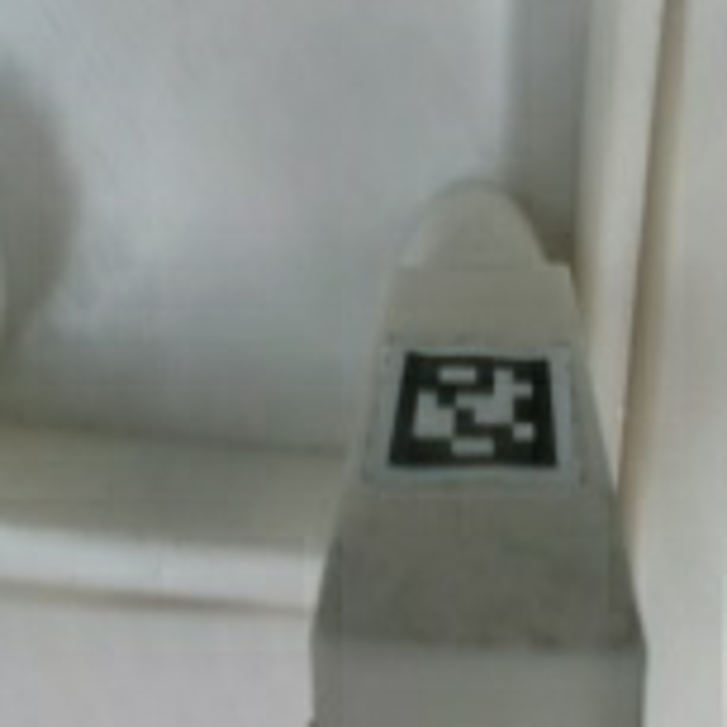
point (x=144, y=296) / point (x=92, y=482) distance (centimetres)	2.4
point (x=30, y=173) depth from viewpoint (centimetres)	16.0
spatial distance point (x=273, y=254) to point (x=273, y=487) (centimetres)	2.7
